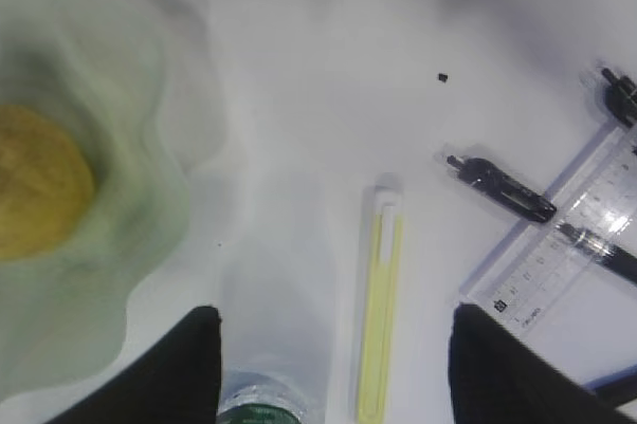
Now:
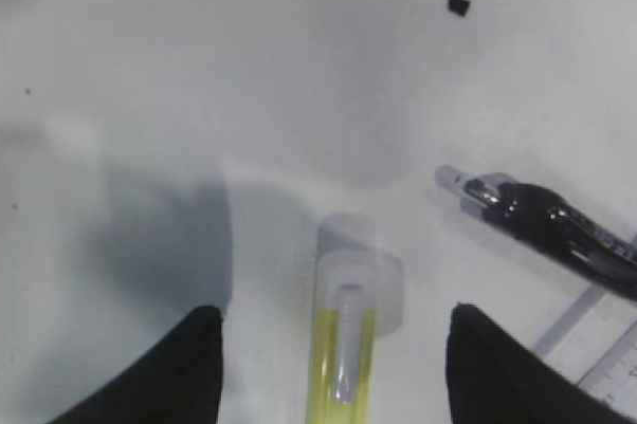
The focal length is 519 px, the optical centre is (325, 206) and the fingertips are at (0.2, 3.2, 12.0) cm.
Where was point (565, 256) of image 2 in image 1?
[501, 198]
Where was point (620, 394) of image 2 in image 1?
[533, 274]
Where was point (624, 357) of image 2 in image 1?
[533, 251]
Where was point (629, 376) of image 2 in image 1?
[537, 263]
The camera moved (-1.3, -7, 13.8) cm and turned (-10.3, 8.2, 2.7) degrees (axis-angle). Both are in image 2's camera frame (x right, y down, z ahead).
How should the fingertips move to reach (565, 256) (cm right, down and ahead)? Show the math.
Match in image 1: (501, 198)
Lens distortion: small
Without the rotation = (501, 198) rotated by (10.3, -8.2, -2.7) degrees = (421, 99)
Disparity in y = 99 - 256 = -157 px
Pixels from centre = 99 - 206 = -107 px
Depth = (focal length * move down - pixels from centre * move ahead) / disparity = (519 * (-7) - (-107) * 13.8) / (-157) = (-3633 - (-1476.6)) / (-157) = -2156.4 / (-157) = 13.7 cm
Right of the camera = (x - centre x) * depth / focal length = (565 - 325) * 13.7 / 519 = 6.3 cm
Down from the camera = (y - centre y) * depth / focal length = (256 - 206) * 13.7 / 519 = 1.3 cm
From the fingertips = (right, down, depth) - fingertips = (6.3, 1.3, 13.7) - (0.2, 3.2, 12.0) = (6.1, -1.9, 1.7) cm
Is that point where the fingertips would close? no
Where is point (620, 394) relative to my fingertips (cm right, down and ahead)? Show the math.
Match in image 1: (533, 274)
Lens distortion: small
Without the rotation = (533, 274) rotated by (10.3, -8.2, -2.7) degrees = (451, 172)
Disparity in y = 172 - 394 = -222 px
Pixels from centre = 172 - 206 = -34 px
Depth = (focal length * move down - pixels from centre * move ahead) / disparity = (519 * (-7) - (-34) * 13.8) / (-222) = (-3633 - (-469.2)) / (-222) = -3163.8 / (-222) = 14.3 cm
Right of the camera = (x - centre x) * depth / focal length = (620 - 325) * 14.3 / 519 = 8.1 cm
Down from the camera = (y - centre y) * depth / focal length = (394 - 206) * 14.3 / 519 = 5.2 cm
From the fingertips = (right, down, depth) - fingertips = (8.1, 5.2, 14.3) - (0.2, 3.2, 12.0) = (7.9, 2.0, 2.3) cm
Is that point where the fingertips would close? no
